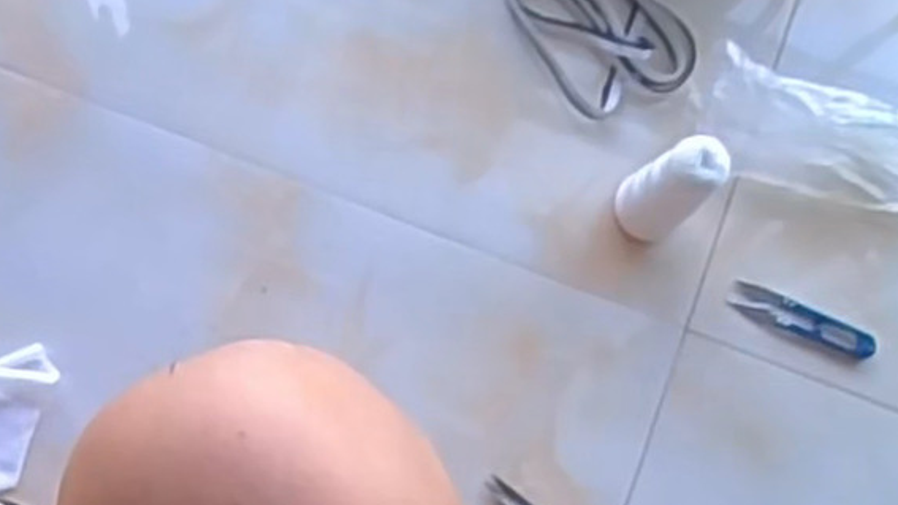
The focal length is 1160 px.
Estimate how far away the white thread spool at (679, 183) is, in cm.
71.2
